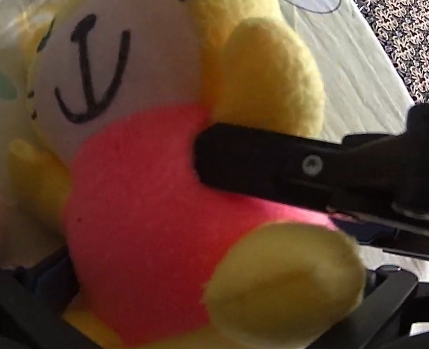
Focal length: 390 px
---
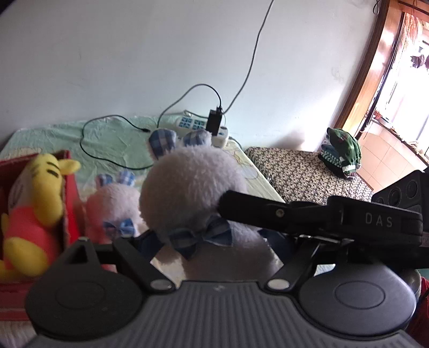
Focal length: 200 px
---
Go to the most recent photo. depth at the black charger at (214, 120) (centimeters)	52.3
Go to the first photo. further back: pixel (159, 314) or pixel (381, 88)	pixel (381, 88)
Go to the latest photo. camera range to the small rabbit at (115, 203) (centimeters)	20.5
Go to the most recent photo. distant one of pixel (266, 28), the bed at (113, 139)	pixel (266, 28)
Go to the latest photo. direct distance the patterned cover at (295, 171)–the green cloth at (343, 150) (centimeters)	35.3
